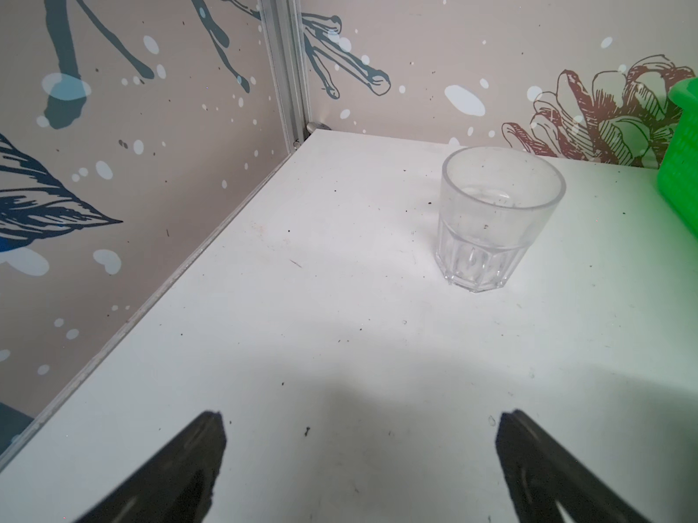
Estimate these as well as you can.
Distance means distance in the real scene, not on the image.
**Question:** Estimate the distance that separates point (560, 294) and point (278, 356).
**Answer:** about 9.2 inches

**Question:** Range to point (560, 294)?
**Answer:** about 9.4 inches

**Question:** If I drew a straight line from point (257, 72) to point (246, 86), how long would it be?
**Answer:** about 1.3 inches

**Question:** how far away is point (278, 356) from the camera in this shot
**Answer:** about 8.7 inches

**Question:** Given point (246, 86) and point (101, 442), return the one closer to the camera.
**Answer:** point (101, 442)

